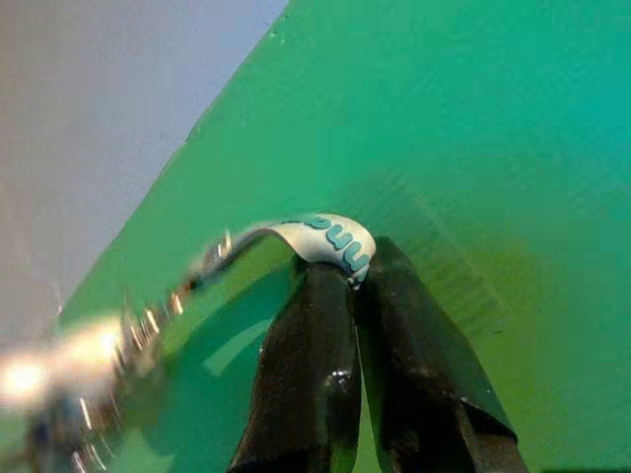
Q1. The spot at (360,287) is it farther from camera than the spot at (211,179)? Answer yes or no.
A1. no

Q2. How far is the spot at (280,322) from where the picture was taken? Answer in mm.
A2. 70

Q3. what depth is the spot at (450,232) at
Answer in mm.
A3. 98

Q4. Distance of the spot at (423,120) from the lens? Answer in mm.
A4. 102

